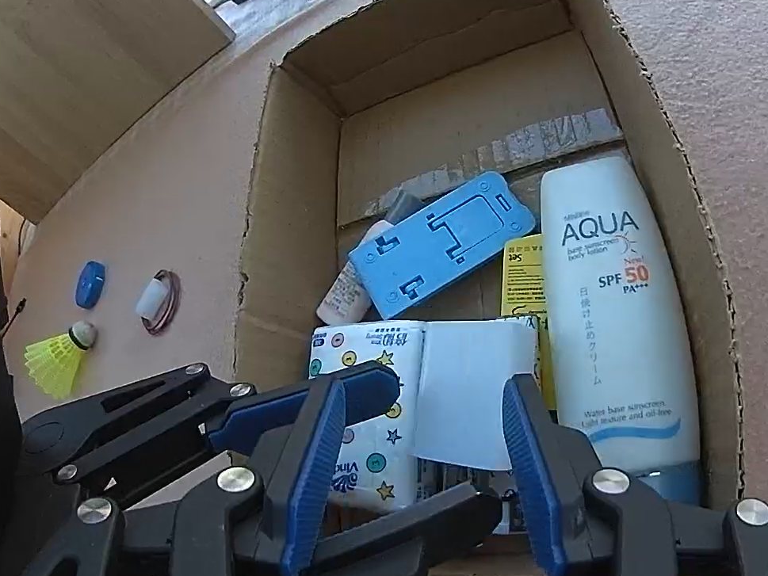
> From the yellow-green plastic shuttlecock, is the cardboard box at (500, 60) down or up in the frame?
Up
> If the yellow-green plastic shuttlecock stays put, which way does the cardboard box at (500, 60) go to reach it, right or left?
Left
> To land on the yellow-green plastic shuttlecock, should the blue case at (465, 228) move up or down on screen?
Down
> For a robot that picked up the blue case at (465, 228), which way would it carry it to reach the yellow-green plastic shuttlecock, left or right in the frame?
Left
